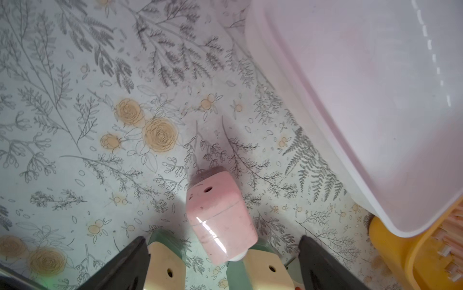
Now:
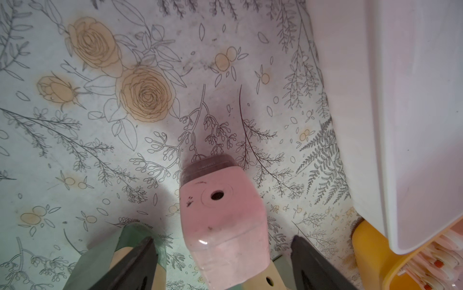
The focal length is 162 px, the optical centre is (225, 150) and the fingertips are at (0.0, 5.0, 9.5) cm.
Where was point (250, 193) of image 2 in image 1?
[228, 183]
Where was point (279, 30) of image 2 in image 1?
[241, 76]
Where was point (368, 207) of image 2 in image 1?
[357, 195]
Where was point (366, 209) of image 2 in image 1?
[358, 198]
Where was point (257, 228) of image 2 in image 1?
[235, 206]
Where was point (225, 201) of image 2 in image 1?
[212, 191]
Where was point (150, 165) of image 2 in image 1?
[167, 182]
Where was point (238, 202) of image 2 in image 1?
[220, 190]
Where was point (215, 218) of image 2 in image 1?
[205, 201]
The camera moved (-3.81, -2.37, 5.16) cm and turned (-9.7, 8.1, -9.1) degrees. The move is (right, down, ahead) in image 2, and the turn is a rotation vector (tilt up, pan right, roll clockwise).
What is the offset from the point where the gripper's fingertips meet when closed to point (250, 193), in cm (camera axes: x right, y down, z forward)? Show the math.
Match in image 1: (228, 183)
Lens distortion: small
With the camera's turn undone = (228, 183) rotated by (9.7, -8.1, 9.1) degrees = (202, 154)
Shift in x = 202 - 250 = -48 px
Pixels from centre = 202 - 225 = -23 px
Depth = (focal length * move right - pixels from centre * move ahead) / shift = (162 * (-3.81) - (-23) * 5.16) / (-48) = (-617.22 - (-118.68)) / (-48) = -498.54 / (-48) = 10.4 cm
Right of the camera ≈ 1.6 cm
Down from the camera ≈ 2.6 cm
From the fingertips = (right, down, depth) - fingertips = (1.6, 2.6, 10.4) - (0.0, 5.0, 9.5) = (1.6, -2.4, 0.9) cm
Is that point where the fingertips would close? no
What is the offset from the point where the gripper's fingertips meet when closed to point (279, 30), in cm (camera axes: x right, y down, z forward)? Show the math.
Match in image 1: (241, 76)
Lens distortion: small
With the camera's turn undone = (241, 76) rotated by (9.7, -8.1, 9.1) degrees = (233, 43)
Shift in x = 233 - 279 = -46 px
Pixels from centre = 233 - 225 = 8 px
Depth = (focal length * move right - pixels from centre * move ahead) / shift = (162 * (-3.81) - 8 * 5.16) / (-46) = (-617.22 - 41.28) / (-46) = -658.5 / (-46) = 14.3 cm
Right of the camera ≈ 4.8 cm
Down from the camera ≈ -9.9 cm
From the fingertips = (right, down, depth) - fingertips = (4.8, -9.9, 14.3) - (0.0, 5.0, 9.5) = (4.8, -14.9, 4.8) cm
Is that point where the fingertips would close? no
